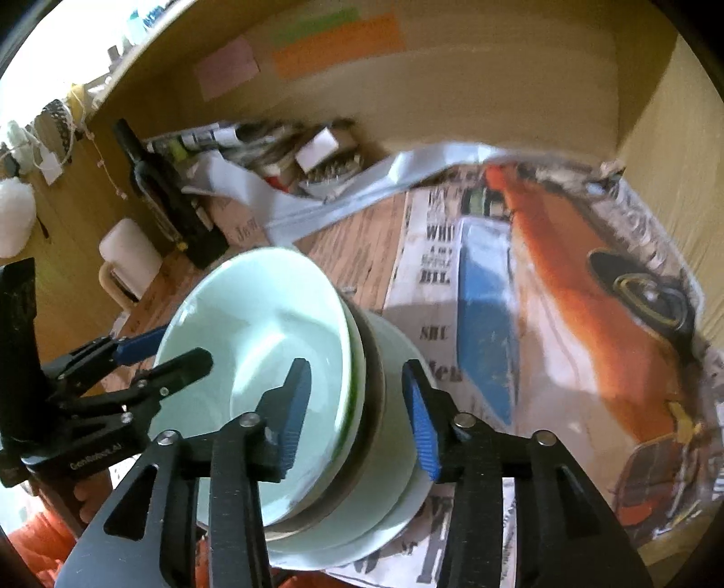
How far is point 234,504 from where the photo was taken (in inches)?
1.79

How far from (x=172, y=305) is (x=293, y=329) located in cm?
34.0

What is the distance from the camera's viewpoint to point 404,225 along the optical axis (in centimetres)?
31.5

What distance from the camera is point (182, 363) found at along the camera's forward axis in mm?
137

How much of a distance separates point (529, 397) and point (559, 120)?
37.4cm

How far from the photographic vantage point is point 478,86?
268 mm

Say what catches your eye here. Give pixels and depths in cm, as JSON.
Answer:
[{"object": "plate", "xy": [398, 511], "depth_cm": 11.1}]

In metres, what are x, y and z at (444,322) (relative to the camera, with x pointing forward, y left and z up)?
(0.212, -0.071, -0.018)

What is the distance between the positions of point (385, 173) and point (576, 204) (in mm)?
270

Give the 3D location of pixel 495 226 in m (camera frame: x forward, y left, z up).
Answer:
(0.272, -0.155, 0.079)

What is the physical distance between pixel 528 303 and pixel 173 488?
0.805 ft

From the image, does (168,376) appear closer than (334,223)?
Yes

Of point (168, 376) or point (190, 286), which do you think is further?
point (190, 286)

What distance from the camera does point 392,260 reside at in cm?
27.9

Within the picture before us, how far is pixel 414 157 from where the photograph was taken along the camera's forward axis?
1.168 ft

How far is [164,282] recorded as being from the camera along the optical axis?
38.8cm

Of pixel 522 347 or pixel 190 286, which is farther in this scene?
pixel 190 286

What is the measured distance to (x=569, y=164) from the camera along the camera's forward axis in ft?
0.94
